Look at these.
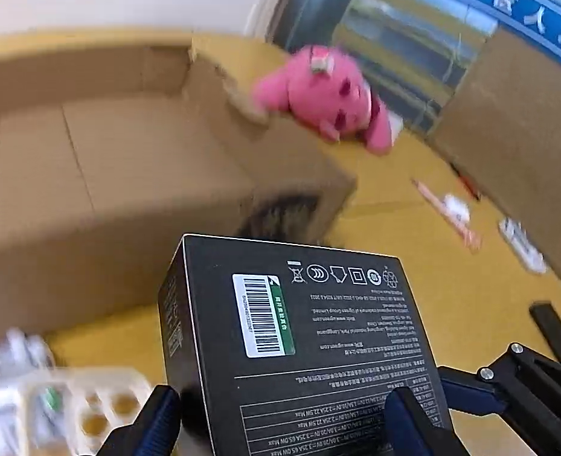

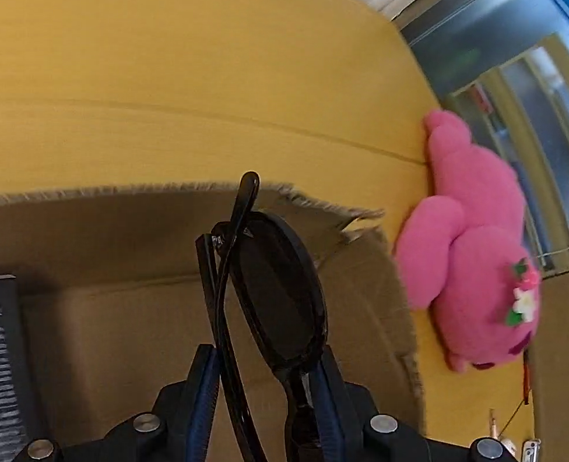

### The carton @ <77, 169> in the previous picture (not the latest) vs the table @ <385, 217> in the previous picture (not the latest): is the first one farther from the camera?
Nope

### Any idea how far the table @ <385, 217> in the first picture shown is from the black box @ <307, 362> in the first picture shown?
35.7 cm

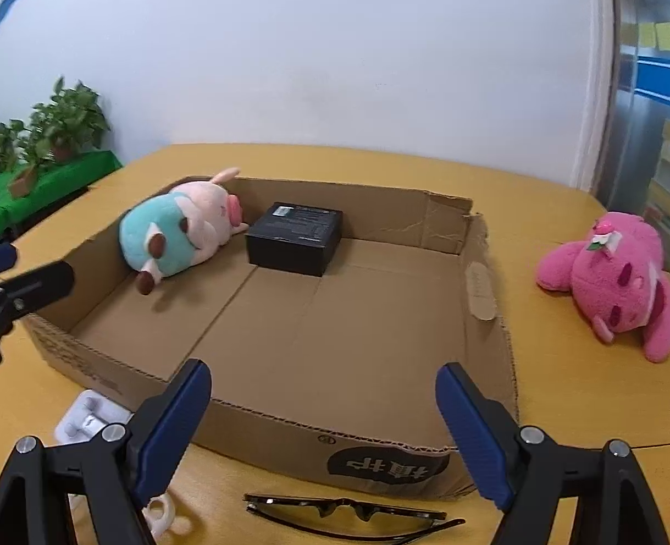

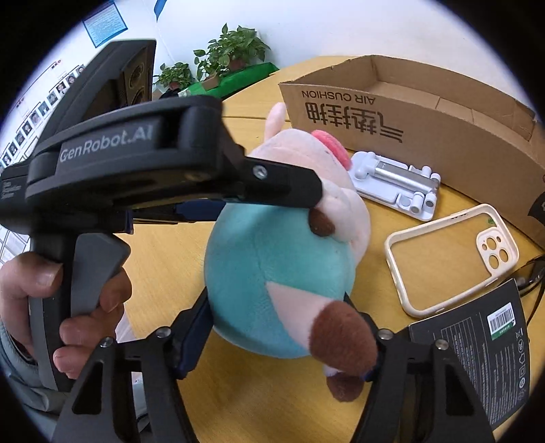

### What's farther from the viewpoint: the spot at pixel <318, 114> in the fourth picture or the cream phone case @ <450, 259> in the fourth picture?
The spot at pixel <318, 114> in the fourth picture

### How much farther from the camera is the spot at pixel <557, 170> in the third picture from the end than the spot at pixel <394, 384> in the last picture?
45.1 cm

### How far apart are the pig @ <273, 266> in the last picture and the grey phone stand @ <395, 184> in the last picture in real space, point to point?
15.0 cm

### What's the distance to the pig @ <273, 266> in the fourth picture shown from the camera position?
8.9 cm

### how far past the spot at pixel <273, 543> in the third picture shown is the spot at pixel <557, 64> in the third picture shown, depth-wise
45.1 cm

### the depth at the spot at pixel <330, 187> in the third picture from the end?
30.6 cm

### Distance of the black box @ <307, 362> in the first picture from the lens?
11.3 cm

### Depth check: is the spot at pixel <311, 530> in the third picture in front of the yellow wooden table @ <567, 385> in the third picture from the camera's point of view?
Yep

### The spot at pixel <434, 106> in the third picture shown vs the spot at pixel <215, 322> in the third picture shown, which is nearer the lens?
The spot at pixel <215, 322> in the third picture shown

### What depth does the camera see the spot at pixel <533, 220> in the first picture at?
59.9 cm

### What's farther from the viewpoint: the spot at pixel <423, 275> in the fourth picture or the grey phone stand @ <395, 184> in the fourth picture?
The grey phone stand @ <395, 184> in the fourth picture

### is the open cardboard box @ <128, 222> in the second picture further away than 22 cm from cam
Nope

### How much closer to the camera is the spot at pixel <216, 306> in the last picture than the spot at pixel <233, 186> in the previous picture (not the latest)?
38.2 cm

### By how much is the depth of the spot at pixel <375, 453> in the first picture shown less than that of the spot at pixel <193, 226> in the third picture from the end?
4.0 cm

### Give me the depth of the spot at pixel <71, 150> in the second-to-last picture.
96.9 cm

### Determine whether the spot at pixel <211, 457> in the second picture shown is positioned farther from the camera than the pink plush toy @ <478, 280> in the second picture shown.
Nope

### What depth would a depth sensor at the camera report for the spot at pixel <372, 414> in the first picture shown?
11.4 cm

